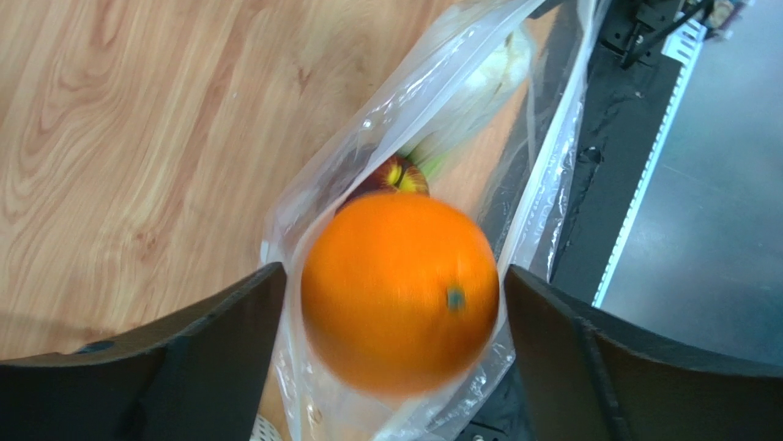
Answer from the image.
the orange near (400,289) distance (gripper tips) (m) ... 0.03
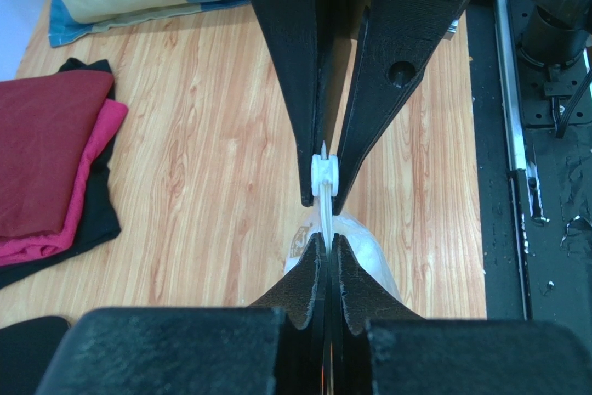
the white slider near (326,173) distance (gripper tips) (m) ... 0.03
